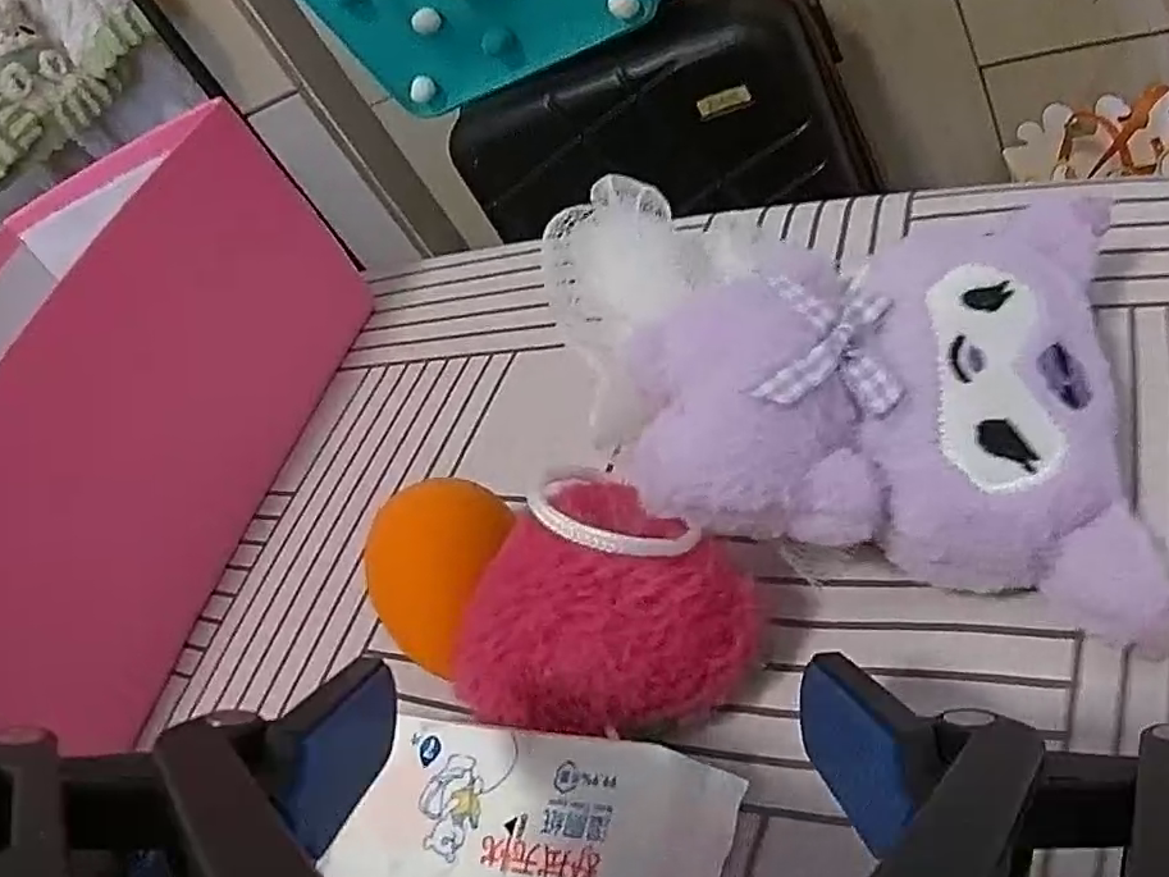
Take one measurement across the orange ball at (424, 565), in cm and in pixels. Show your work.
True size ≈ 4.2 cm
Endpoints: (394, 640), (461, 479)
Size in the image = √((461 - 394)² + (640 - 479)²) = 174 px
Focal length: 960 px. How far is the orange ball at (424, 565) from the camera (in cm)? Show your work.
Depth = focal length · true size / size in the image = 960 · 4.2 / 174 = 23.2 cm
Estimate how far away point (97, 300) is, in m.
0.275
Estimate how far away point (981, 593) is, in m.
0.185
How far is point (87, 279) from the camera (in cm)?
27.1
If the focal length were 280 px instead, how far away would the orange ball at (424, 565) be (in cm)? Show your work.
Depth = focal length · true size / size in the image = 280 · 4.2 / 174 = 6.8 cm
